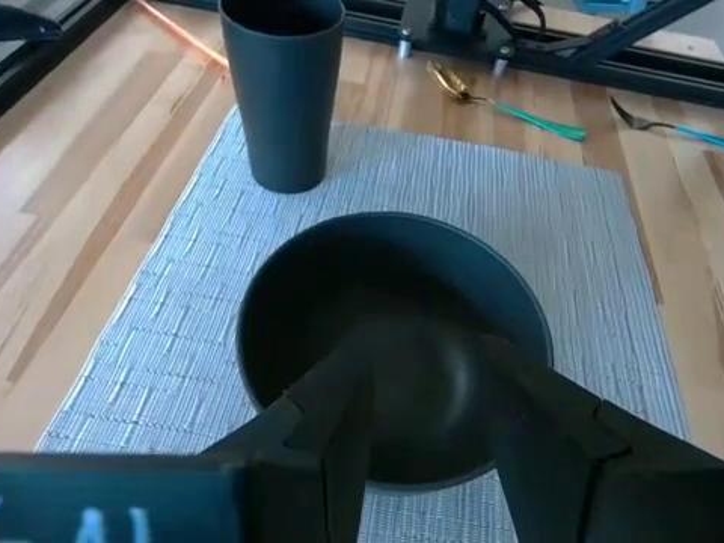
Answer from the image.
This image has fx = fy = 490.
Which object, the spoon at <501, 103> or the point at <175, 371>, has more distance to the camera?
The spoon at <501, 103>
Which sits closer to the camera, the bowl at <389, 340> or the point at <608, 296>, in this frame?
The bowl at <389, 340>
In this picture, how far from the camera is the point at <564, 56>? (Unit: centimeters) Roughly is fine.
54 centimeters
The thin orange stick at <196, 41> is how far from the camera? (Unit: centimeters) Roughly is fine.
52 centimeters
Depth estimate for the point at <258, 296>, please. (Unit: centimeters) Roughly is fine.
25 centimeters
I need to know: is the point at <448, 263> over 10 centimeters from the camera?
Yes
